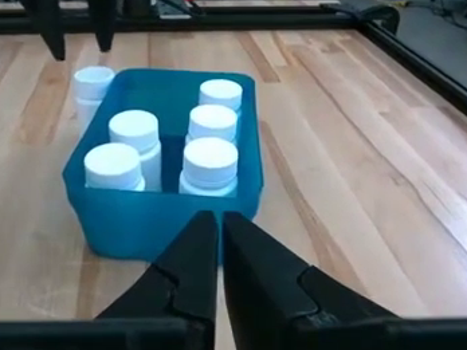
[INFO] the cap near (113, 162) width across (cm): 3.4
